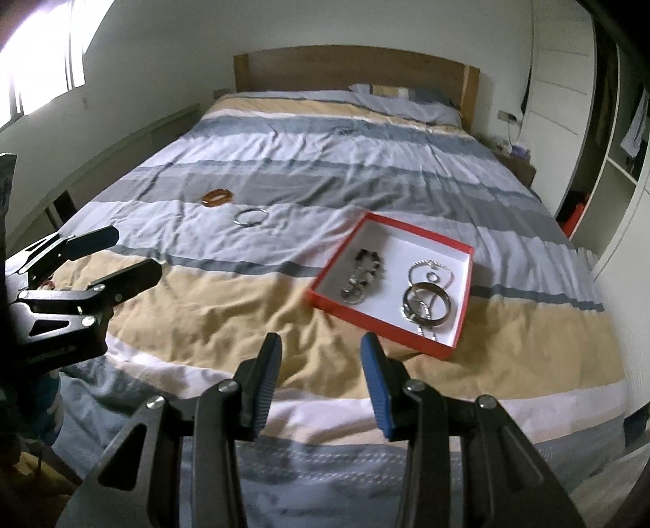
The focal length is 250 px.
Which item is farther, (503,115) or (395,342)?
(503,115)

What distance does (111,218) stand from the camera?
0.51 metres

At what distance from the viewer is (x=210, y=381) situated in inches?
9.61

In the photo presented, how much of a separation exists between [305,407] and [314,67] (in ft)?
6.49

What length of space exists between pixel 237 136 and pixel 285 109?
0.49 metres

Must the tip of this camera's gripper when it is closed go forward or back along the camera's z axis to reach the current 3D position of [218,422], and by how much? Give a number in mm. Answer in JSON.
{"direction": "back", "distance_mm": 69}

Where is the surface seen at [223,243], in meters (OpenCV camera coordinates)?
(-0.183, -0.057, 0.439)

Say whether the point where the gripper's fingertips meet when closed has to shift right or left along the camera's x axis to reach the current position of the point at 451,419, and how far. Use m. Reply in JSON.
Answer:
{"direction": "right", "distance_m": 0.042}

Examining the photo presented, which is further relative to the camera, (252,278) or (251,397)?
(252,278)

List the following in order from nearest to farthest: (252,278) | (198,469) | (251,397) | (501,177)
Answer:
(198,469)
(251,397)
(252,278)
(501,177)

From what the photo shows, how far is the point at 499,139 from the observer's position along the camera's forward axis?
1412 millimetres

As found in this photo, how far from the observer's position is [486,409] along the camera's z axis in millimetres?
62

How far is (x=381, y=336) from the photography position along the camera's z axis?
0.31 metres

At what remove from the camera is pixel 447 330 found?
0.31 m

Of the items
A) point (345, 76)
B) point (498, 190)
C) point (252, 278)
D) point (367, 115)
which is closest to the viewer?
point (252, 278)

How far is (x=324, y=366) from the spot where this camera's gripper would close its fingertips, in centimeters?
16.9

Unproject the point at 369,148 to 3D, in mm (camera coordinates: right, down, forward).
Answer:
(168, -442, 792)

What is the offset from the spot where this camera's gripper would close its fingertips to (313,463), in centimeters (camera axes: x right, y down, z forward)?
(-1.0, 15.8, 7.2)

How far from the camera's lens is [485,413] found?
6.0 centimetres

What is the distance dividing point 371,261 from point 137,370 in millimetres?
383

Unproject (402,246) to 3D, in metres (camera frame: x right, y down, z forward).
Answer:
(0.145, -0.049, 0.428)

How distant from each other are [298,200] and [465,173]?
57.7 cm

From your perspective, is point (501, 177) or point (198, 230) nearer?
point (198, 230)

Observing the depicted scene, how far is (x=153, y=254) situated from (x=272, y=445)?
1.360 feet

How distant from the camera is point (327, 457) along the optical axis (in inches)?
8.05

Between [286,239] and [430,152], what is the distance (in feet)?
2.36

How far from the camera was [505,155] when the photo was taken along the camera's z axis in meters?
1.27
